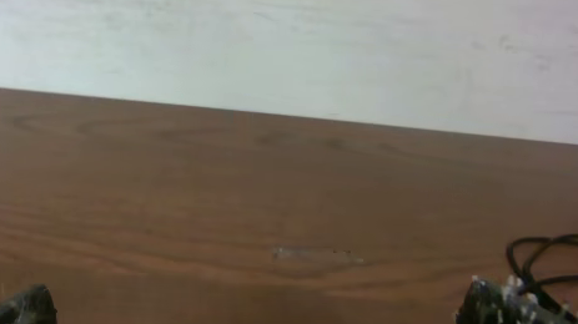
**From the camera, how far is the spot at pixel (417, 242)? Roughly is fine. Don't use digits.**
forty centimetres

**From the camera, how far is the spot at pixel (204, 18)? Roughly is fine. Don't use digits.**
fifty-six centimetres

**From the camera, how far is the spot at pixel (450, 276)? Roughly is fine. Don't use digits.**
thirty-seven centimetres

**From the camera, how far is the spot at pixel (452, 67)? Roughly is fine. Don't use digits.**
sixty-one centimetres

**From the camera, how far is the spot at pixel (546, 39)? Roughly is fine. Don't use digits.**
sixty centimetres

